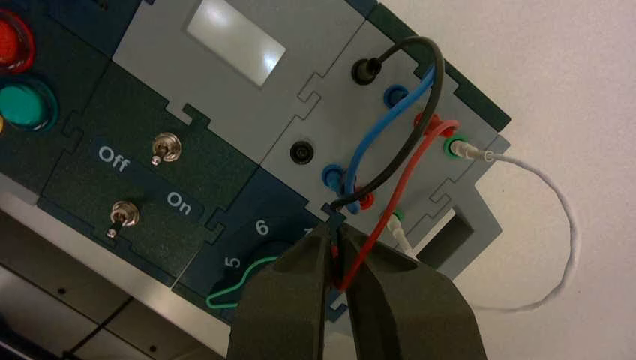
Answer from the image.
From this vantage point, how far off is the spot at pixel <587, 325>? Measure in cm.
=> About 32.4 centimeters.
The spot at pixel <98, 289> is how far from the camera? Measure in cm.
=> About 41.4 centimeters.
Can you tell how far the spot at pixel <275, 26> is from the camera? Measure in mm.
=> About 167 millimeters.
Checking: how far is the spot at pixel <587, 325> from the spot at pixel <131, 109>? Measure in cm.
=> About 45.2 centimeters.
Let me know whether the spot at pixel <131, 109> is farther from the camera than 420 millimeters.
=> No.
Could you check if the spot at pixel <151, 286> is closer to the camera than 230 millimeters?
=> No.
